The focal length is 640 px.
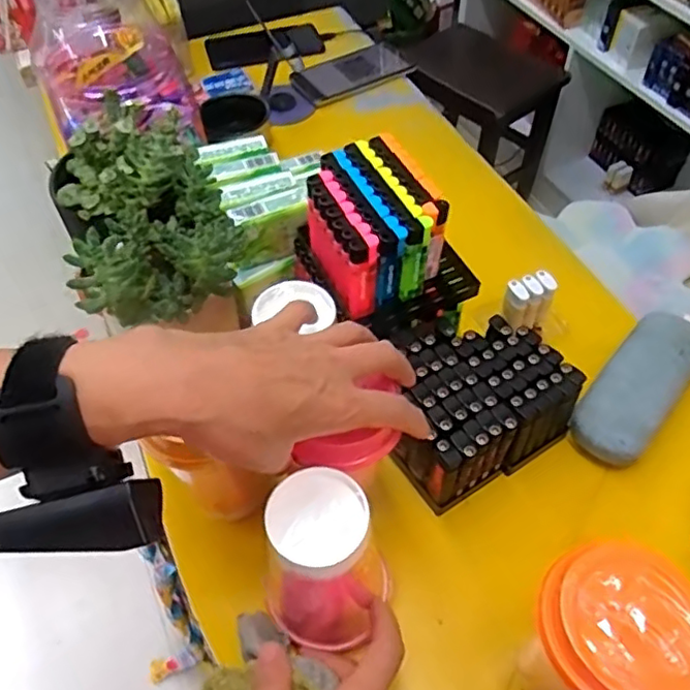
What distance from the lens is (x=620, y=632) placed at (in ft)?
1.005

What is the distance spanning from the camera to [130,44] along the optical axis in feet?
2.174

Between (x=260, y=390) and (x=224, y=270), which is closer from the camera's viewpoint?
(x=260, y=390)

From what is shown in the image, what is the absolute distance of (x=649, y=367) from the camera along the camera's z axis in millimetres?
507

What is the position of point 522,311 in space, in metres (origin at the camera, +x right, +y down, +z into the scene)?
(0.146, -0.028, 0.528)

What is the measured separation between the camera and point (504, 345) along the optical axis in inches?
19.00

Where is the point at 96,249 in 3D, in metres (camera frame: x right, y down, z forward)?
(-0.141, -0.054, 0.362)

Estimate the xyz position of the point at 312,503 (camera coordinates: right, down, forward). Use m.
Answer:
(-0.018, 0.087, 0.349)

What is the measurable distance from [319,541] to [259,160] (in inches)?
14.52

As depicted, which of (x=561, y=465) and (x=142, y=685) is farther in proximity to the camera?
(x=142, y=685)

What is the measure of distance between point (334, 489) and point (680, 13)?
4.621ft

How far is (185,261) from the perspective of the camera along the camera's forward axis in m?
0.405

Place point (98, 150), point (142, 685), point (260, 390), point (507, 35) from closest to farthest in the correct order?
point (260, 390), point (98, 150), point (142, 685), point (507, 35)

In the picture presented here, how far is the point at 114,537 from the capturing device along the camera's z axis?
0.278 metres

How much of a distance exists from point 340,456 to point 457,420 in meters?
0.109

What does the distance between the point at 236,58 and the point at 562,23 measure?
1.086m

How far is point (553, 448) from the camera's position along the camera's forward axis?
0.519 meters

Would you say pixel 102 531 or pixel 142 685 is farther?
pixel 142 685

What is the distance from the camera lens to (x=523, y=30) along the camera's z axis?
1862 millimetres

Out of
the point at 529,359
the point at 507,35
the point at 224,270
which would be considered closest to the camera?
the point at 224,270

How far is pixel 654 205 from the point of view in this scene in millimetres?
1195

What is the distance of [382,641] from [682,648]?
5.93 inches

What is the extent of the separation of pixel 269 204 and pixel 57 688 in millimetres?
1109
